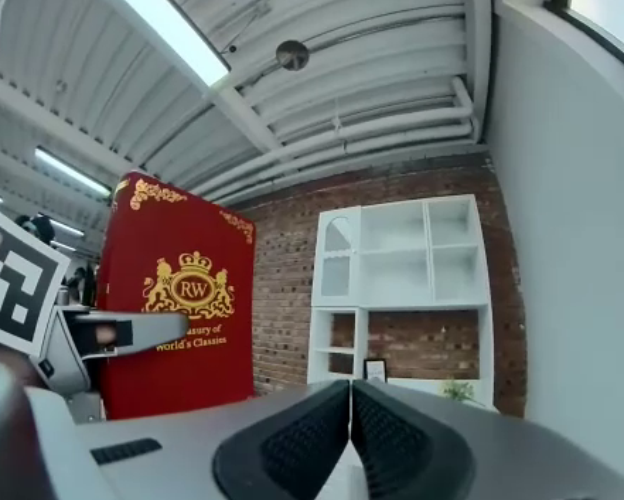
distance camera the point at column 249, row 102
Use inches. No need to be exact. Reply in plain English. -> The range from the camera to the point at column 249, row 102 is 69 in.
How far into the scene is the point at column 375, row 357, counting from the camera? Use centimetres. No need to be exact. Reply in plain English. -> The depth of the point at column 375, row 357 is 124 cm.
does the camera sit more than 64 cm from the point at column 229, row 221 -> No
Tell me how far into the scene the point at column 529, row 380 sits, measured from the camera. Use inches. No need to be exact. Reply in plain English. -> The point at column 529, row 380 has a depth from the camera of 27 in.
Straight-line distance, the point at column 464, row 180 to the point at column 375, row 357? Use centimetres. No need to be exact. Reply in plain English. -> The point at column 464, row 180 and the point at column 375, row 357 sit about 148 cm from each other.
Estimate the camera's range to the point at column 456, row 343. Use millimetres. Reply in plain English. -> Looking through the camera, the point at column 456, row 343 is about 1024 mm away.
